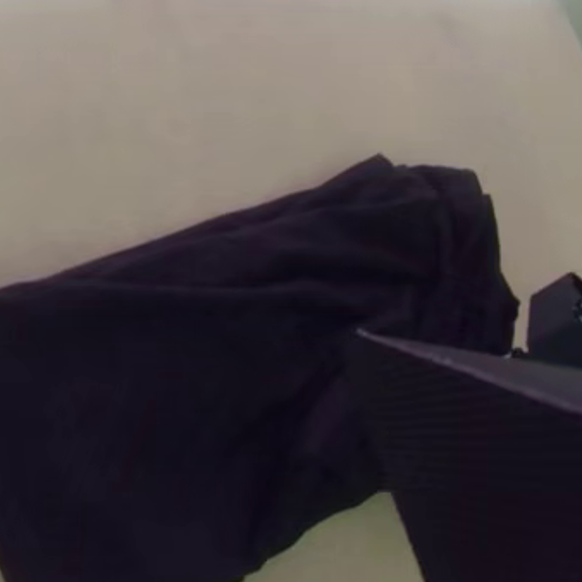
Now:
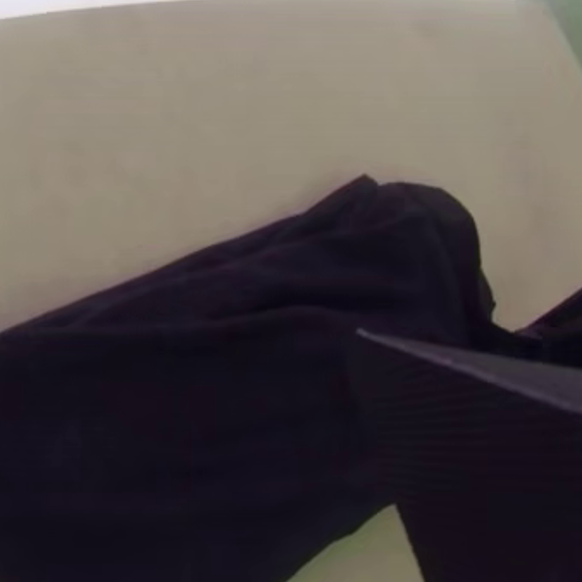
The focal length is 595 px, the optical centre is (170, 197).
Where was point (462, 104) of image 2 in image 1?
[473, 91]
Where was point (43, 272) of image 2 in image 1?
[64, 233]
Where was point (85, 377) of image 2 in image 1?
[101, 336]
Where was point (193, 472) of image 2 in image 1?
[203, 434]
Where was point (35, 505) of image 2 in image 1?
[47, 461]
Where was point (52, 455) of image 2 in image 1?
[66, 411]
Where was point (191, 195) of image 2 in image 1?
[209, 164]
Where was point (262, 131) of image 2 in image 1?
[279, 107]
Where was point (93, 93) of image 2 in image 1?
[116, 63]
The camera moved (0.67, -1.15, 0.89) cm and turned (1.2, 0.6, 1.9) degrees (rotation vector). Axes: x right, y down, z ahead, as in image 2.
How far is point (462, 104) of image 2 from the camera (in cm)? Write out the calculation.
Same point in image 1: (473, 91)
Lens distortion: too large to triangulate
Depth ≈ 47.8 cm
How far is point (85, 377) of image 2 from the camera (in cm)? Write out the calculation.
Same point in image 1: (101, 336)
Lens distortion: too large to triangulate
Depth ≈ 27.7 cm
